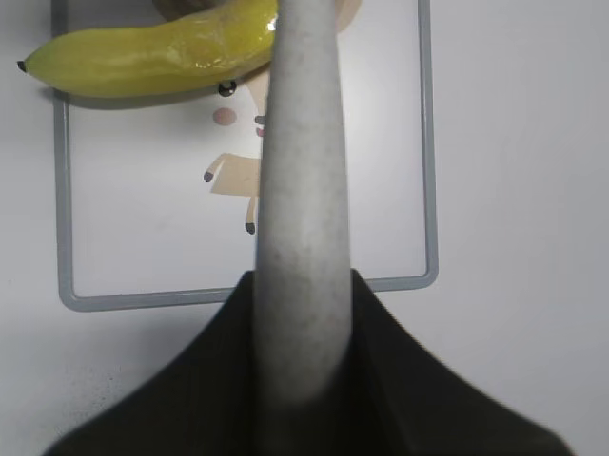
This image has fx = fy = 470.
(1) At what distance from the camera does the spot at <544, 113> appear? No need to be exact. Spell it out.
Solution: Thirty centimetres.
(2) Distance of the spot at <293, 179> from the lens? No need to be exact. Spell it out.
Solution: Eight centimetres.
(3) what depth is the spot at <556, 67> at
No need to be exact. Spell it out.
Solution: Thirty centimetres.
